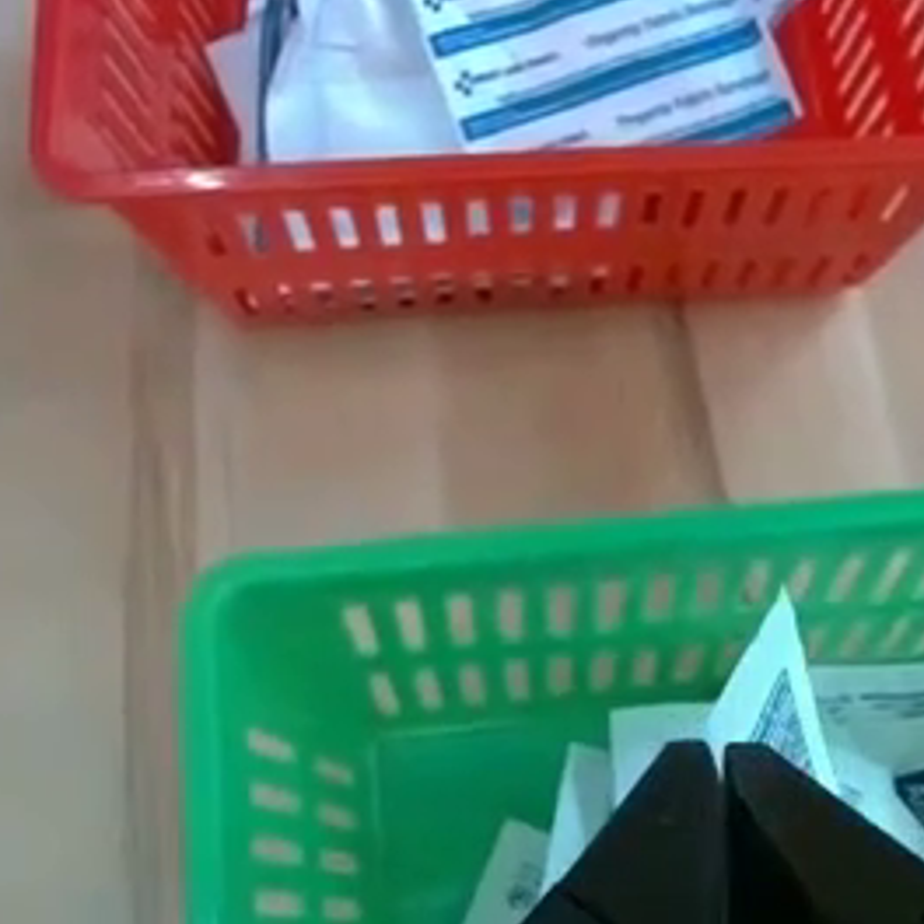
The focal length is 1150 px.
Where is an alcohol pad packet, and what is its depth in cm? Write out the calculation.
Position in the image: (582, 68)
Endpoints: (435, 68), (782, 68)
Size in pixels = 782 - 435 = 347 px
Real size: about 6.3 cm
Depth = focal length * real size / size in pixels = 1150 * 6.3 / 347 = 20.9 cm
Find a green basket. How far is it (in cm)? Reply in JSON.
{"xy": [404, 666], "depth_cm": 17.1}
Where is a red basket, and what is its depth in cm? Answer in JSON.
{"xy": [729, 218], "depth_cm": 19.0}
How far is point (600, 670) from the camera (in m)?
0.18
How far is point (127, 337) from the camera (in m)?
0.22
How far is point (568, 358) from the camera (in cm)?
22.2
